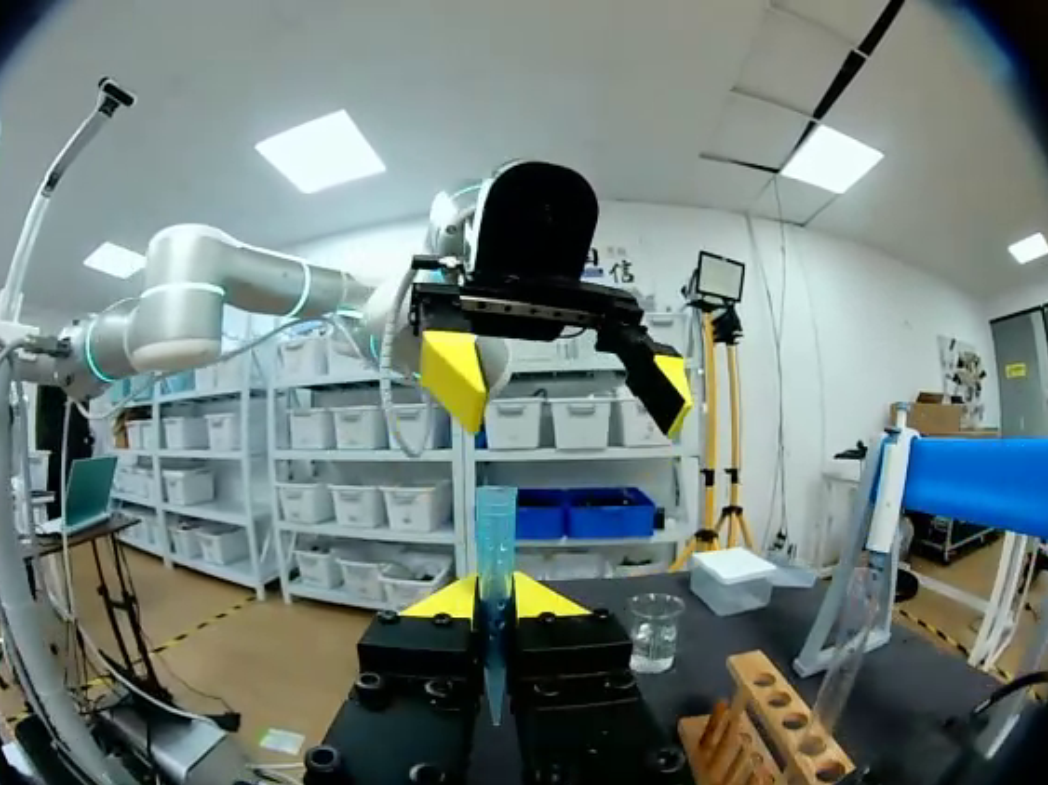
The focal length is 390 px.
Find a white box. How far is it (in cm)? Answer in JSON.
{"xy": [512, 417], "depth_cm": 180.8}
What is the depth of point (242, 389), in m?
2.040
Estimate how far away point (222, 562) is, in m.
2.182
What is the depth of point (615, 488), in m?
2.232
